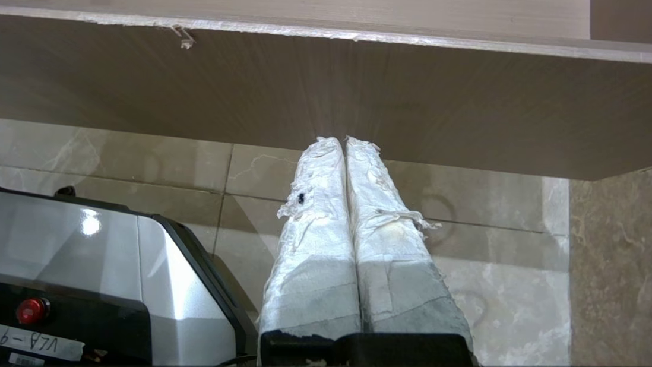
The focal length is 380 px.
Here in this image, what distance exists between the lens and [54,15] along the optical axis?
20.8 cm

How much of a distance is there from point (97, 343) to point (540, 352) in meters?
0.593

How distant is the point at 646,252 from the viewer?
45.8 cm

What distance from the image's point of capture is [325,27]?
7.98 inches

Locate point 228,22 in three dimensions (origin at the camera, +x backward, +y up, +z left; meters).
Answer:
(-0.204, 0.088, 0.054)

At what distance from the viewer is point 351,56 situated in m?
0.215

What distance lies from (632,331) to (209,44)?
562 millimetres

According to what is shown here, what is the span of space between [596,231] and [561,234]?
62 mm

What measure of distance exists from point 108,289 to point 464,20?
470 mm

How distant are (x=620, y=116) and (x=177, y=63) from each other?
29.5 centimetres

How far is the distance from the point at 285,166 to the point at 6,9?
45.8 centimetres

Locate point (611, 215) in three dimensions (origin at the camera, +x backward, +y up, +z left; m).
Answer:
(-0.523, -0.043, -0.383)

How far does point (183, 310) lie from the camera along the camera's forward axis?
376 mm

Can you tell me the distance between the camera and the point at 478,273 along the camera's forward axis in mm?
601

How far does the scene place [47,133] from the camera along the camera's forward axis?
679 mm

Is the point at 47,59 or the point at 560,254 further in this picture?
the point at 560,254

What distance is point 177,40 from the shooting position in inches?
8.56

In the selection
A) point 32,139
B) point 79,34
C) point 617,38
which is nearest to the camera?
point 79,34

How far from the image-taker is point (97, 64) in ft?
0.863

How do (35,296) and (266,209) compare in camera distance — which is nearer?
(35,296)

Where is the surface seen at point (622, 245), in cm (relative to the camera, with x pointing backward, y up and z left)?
(-49.6, -7.9, -37.7)

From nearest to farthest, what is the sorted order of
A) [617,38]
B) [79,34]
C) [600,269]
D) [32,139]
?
1. [79,34]
2. [617,38]
3. [600,269]
4. [32,139]
